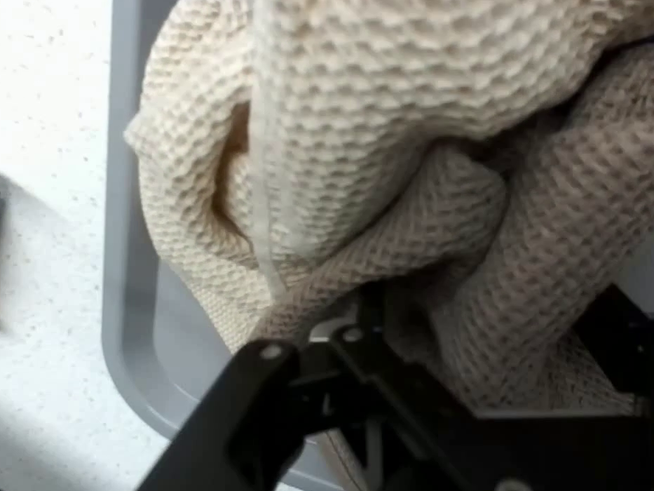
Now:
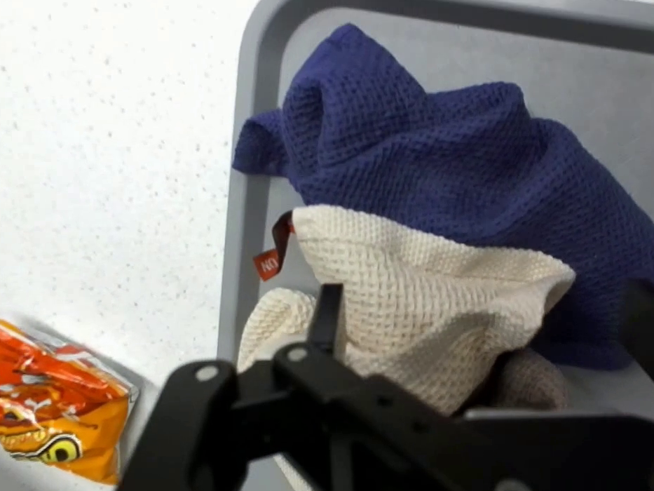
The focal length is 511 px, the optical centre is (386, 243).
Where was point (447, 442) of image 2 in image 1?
on the gripper
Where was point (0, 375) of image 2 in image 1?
out of view
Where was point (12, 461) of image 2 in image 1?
out of view
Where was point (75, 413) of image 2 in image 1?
out of view
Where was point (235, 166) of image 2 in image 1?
out of view
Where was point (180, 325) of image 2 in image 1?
[57, 91]
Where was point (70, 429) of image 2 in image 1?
out of view
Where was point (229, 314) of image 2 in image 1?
[127, 57]
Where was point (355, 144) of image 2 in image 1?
out of view
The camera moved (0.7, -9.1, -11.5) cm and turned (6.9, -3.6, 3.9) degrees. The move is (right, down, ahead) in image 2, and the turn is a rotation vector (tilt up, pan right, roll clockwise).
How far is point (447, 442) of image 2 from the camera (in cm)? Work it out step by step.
Match in image 1: it moves with the camera, so can't triangulate
Depth by eye ~ 7.8 cm
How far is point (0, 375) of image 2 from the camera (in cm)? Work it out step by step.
Match in image 1: out of view, so can't triangulate
Depth by eye ~ 35.8 cm
